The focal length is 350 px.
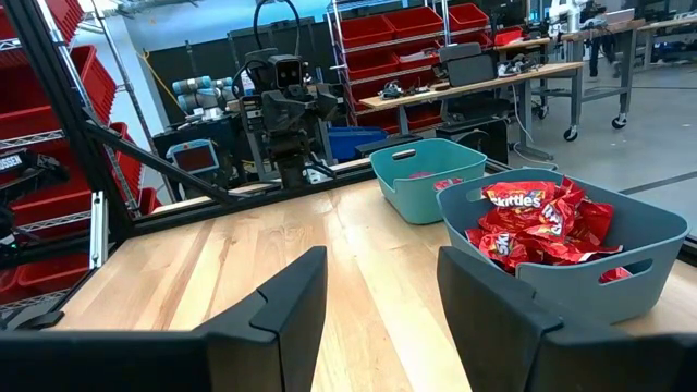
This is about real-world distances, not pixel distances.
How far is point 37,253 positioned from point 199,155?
223.7cm

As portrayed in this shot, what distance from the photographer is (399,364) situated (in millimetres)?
296

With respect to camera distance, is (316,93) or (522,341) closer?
(522,341)

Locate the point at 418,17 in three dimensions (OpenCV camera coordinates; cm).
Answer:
(67.9, -181.1, 352.0)

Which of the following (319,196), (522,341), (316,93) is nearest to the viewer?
(522,341)

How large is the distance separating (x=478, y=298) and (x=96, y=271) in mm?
695

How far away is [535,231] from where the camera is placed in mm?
344

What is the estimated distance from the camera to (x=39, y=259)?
722 mm

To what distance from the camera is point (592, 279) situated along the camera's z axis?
9.90 inches

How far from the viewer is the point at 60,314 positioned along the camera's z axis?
1.544ft

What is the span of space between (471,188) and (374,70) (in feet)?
10.65

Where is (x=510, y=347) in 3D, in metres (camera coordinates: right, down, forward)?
(0.030, 0.029, 0.067)

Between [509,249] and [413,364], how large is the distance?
151 millimetres

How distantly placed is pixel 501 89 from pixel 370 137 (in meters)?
1.43

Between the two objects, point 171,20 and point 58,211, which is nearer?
point 58,211

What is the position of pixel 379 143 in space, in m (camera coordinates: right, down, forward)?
(0.207, -0.401, 2.575)

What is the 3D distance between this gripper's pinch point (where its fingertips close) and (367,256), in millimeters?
368

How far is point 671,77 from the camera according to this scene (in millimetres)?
4207

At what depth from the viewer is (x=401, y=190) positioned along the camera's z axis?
0.51 m

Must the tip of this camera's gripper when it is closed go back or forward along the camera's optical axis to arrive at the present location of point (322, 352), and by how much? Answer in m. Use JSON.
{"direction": "forward", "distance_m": 0.217}

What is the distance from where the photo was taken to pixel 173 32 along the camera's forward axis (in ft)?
12.67

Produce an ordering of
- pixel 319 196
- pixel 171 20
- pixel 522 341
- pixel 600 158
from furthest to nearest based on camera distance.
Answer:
pixel 171 20, pixel 600 158, pixel 319 196, pixel 522 341

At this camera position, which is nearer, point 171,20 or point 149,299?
point 149,299

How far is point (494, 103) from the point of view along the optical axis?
306.9cm

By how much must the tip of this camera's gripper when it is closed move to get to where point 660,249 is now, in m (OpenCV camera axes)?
(0.214, 0.019, 0.144)

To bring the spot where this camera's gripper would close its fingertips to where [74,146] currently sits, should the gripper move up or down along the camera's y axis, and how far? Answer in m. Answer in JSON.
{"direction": "up", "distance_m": 0.113}

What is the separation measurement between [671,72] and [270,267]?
593.9 centimetres
